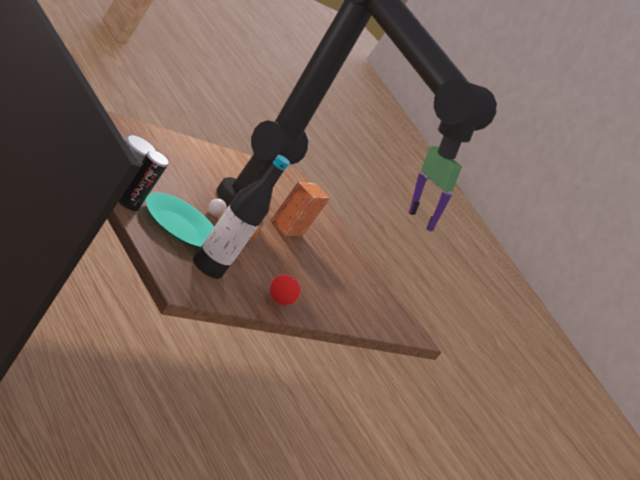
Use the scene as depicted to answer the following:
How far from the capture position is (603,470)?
467.1 cm

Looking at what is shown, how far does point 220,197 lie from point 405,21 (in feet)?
2.093

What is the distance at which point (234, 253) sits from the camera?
246.5cm

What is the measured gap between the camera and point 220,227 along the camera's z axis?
244.6 cm

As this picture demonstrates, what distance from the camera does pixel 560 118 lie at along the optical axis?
20.664ft

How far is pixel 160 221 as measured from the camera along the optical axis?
2.542 m

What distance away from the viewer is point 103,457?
285.4cm

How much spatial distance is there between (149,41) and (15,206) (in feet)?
11.398

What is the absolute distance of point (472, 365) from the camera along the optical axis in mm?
4733

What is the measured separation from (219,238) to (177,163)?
479 millimetres

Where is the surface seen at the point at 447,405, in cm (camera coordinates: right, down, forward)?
(47.2, 61.3, 428.3)

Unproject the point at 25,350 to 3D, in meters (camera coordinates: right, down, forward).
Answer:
(-0.767, 0.288, 3.014)

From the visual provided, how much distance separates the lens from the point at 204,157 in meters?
3.001

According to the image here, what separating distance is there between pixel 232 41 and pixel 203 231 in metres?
3.940

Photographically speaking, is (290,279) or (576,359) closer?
(290,279)

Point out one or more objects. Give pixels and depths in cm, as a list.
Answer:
- can [144, 181]: 246.6 cm
- box [300, 209]: 287.8 cm

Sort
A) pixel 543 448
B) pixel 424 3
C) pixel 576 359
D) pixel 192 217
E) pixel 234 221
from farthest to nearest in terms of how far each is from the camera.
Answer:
pixel 424 3 > pixel 576 359 > pixel 543 448 > pixel 192 217 > pixel 234 221

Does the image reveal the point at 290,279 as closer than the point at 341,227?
Yes
